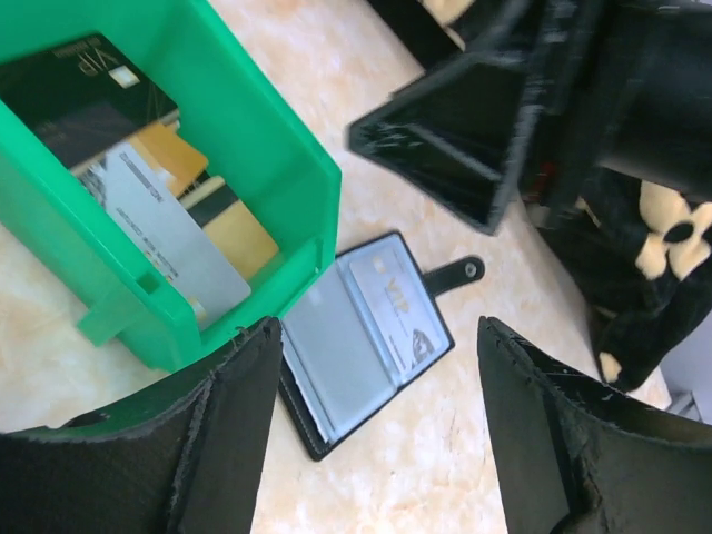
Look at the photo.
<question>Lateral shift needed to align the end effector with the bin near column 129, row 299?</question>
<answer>88 millimetres to the left.</answer>
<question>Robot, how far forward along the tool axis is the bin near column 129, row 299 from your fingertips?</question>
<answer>Approx. 19 millimetres.</answer>
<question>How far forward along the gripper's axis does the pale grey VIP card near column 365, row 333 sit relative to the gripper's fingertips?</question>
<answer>Approx. 88 millimetres.</answer>
